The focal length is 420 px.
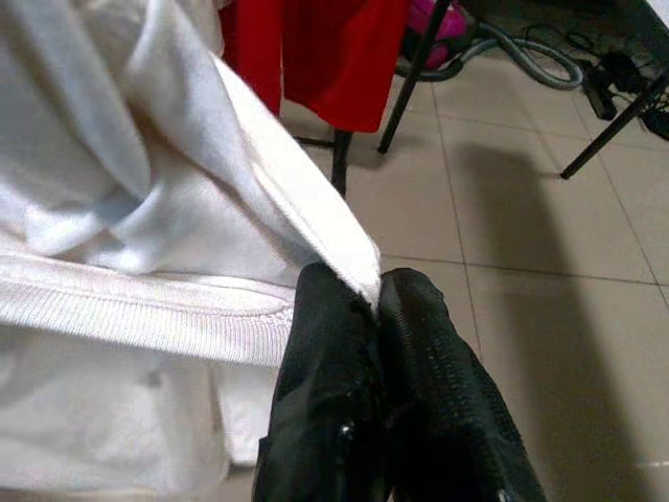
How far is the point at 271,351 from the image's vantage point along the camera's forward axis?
98mm

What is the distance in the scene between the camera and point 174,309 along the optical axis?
97 millimetres

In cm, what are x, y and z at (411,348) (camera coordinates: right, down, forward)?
(1.2, 1.5, 6.4)

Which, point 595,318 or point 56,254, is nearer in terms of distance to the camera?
point 56,254

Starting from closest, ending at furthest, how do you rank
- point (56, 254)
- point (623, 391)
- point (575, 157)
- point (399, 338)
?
point (399, 338)
point (56, 254)
point (623, 391)
point (575, 157)

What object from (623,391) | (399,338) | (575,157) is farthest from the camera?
(575,157)

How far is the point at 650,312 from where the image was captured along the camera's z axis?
971 mm

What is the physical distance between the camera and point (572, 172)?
1129mm

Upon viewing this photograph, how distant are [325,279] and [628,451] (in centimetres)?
102.8

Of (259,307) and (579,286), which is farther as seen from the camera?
(579,286)

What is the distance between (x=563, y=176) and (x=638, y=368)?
52.2 centimetres

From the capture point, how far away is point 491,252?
99.2 cm

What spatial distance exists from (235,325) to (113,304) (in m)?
0.03

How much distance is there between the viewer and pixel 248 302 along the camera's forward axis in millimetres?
103

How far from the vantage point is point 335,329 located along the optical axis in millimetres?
65

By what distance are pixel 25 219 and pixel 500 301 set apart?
3.128ft

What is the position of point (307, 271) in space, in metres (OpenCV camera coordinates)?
(-0.006, 0.005, 0.082)

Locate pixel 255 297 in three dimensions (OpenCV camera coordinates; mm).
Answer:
(-20, 12, 105)

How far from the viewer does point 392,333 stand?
0.07m

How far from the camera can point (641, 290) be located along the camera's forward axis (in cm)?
99.8

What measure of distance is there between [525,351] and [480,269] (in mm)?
201

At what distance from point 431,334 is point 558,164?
129.8 cm

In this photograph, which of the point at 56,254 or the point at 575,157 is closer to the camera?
the point at 56,254
